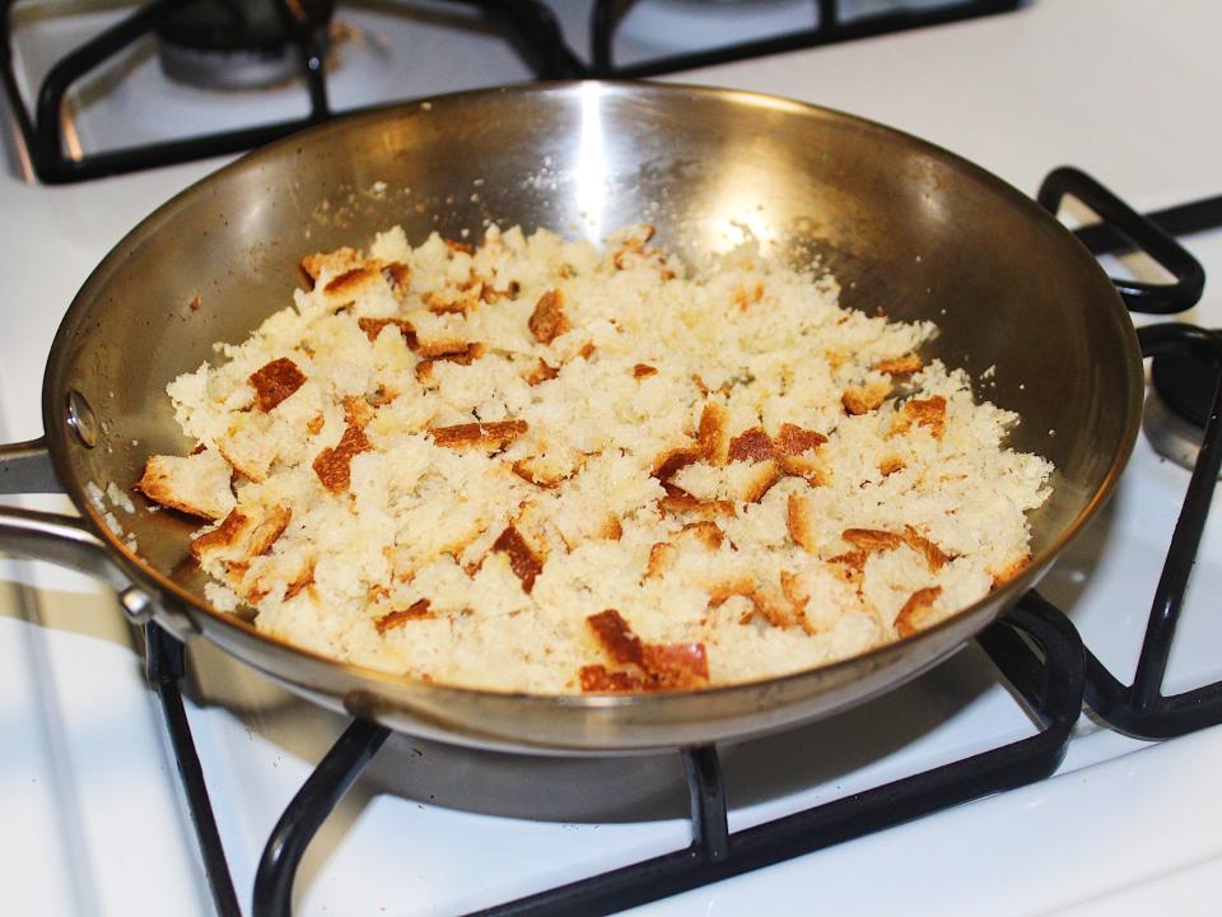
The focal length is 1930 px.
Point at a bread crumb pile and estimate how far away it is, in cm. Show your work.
Pixel: (591, 468)
Opposite edges: (152, 461), (1043, 487)
Apparent size = √((1043 − 152)² + (487 − 461)²) = 891 px
True size ≈ 26.4 cm
Depth = focal length × true size / apparent size = 1930 × 26.4 / 891 = 57.2 cm
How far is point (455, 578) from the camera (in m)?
0.534
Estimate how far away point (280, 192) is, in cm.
63.2
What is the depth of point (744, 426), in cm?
59.7
